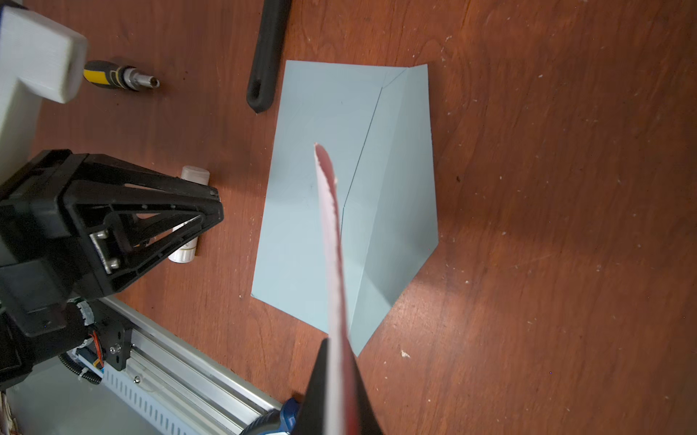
Question: Nearer to camera: the point at (179, 114), or the point at (591, 390)?
Answer: the point at (591, 390)

Question: What is the depth value of the point at (68, 363)?
Answer: 15.6 in

Question: Judging by depth only, is the point at (126, 145) nearer to the viewer than the point at (444, 265)?
Answer: no

